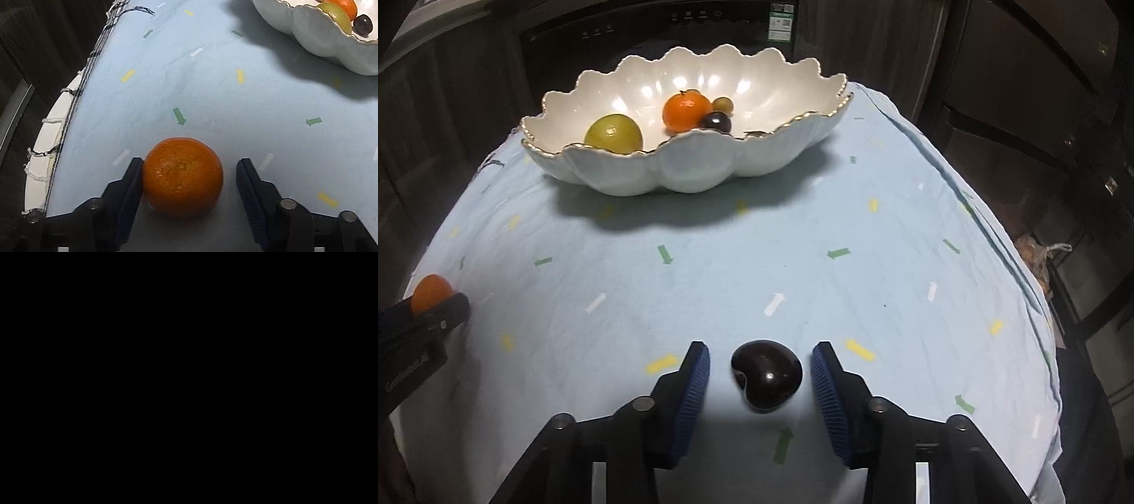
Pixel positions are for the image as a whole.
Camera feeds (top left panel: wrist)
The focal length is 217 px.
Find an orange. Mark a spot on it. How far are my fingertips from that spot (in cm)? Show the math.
Where the fingertips would meet: pixel (191, 165), depth ≈ 13.1 cm
Orange: pixel (182, 177), depth ≈ 9.6 cm
Forward = object depth - fingertip depth = 9.6 - 13.1 = -3.5 cm
Right of the fingertips ≈ -0.4 cm
Down from the fingertips ≈ -0.3 cm
Total distance = √(forward² + right² + down²) = √((-3.5)² + (-0.4)² + (-0.3)²) = 3.5 cm
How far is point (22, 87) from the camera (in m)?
0.274
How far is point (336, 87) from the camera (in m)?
0.161
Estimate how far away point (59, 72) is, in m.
0.369
